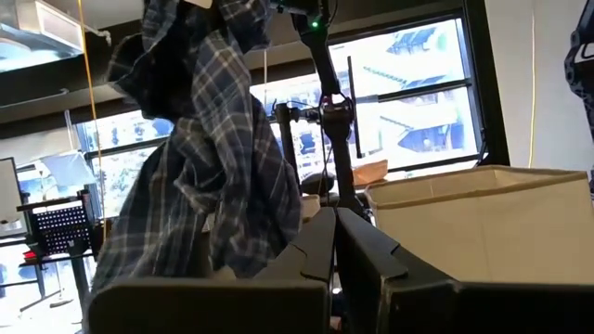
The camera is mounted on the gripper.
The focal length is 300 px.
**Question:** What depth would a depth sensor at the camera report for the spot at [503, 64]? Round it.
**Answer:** 2.7 meters.

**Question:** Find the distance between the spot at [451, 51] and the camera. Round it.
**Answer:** 3.3 meters.

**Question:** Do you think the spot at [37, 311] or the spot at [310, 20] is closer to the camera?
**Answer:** The spot at [310, 20].

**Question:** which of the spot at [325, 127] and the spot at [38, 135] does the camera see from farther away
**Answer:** The spot at [38, 135].

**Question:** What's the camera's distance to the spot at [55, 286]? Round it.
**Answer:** 3.4 meters.

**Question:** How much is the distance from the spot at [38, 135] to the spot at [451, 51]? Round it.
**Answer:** 4.9 meters.

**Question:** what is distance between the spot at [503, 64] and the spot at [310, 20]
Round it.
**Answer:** 2.8 meters.

